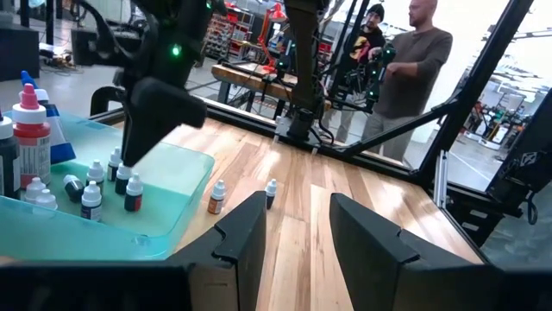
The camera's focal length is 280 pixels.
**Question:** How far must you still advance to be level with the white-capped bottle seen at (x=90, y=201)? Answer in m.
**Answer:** 0.161 m along the approach axis.

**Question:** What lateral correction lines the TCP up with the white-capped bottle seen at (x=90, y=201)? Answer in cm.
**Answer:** 20.7 cm to the left.

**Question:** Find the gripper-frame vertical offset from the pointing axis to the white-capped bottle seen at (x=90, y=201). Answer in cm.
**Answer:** Shift 8.6 cm down.

